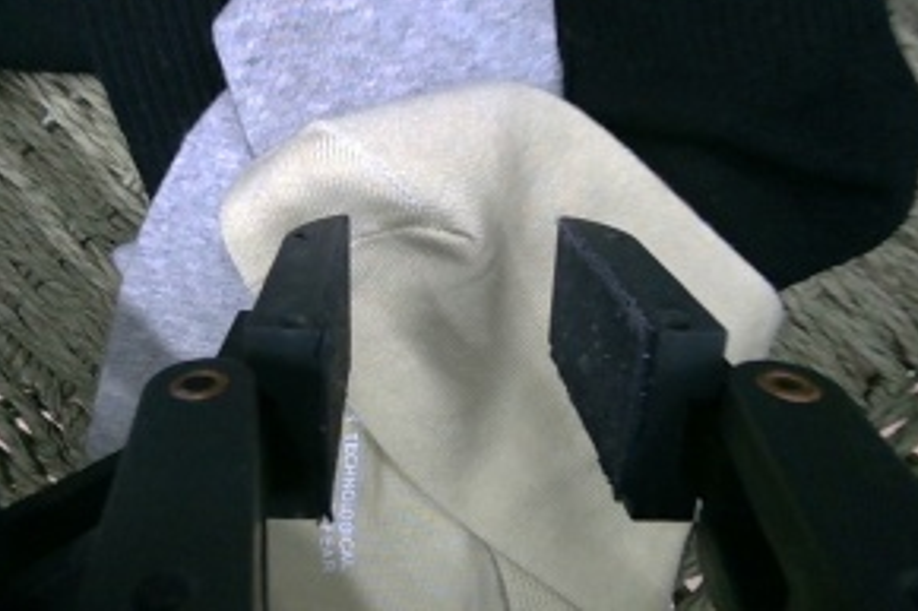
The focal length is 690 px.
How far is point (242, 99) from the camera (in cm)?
13.7
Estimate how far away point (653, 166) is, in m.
0.16
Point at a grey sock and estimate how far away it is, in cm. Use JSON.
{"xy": [394, 7], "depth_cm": 14.5}
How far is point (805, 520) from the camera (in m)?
0.05
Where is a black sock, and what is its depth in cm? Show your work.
Pixel: (732, 64)
Edge pixels: (565, 84), (889, 27)
Size in pixels = sqrt((889 - 565)**2 + (84 - 27)**2) = 329 px
Real size ~ 7.7 cm
Distance = focal length * real size / size in pixels = 690 * 7.7 / 329 = 16.1 cm
